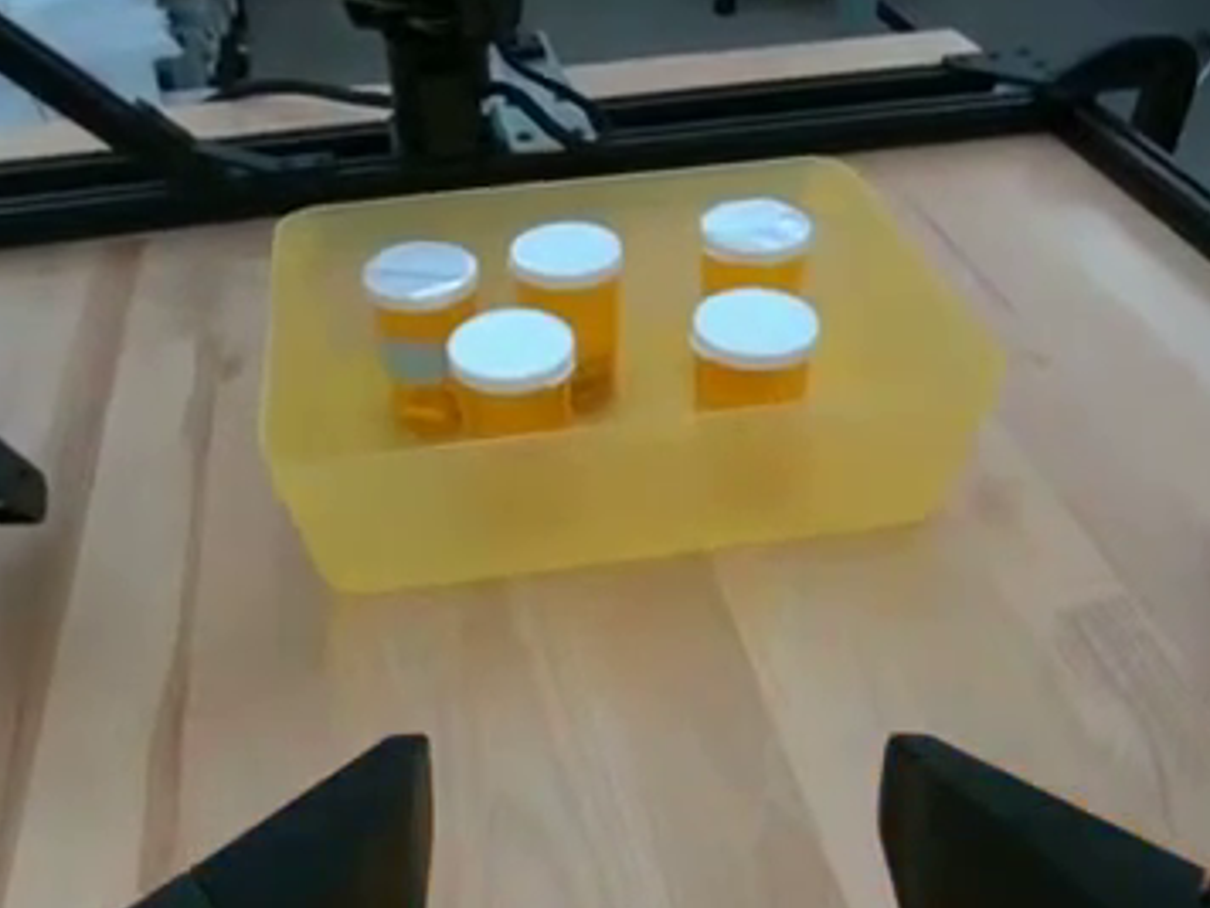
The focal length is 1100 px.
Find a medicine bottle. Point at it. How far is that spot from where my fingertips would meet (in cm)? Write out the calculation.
Where the fingertips would meet: pixel (655, 774), depth: about 10.9 cm
Medicine bottle: pixel (511, 348), depth: about 38.5 cm
Ahead = object depth - fingertip depth = 38.5 - 10.9 = 27.6 cm
Right of the fingertips: about -2.3 cm
Down from the fingertips: about -10.2 cm
Straight-line distance = sqrt(ahead^2 + right^2 + down^2) = sqrt(27.6^2 + (-2.3)^2 + (-10.2)^2) = 29.5 cm
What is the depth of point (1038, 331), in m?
0.506
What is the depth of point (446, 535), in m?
0.380
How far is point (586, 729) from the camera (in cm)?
35.2
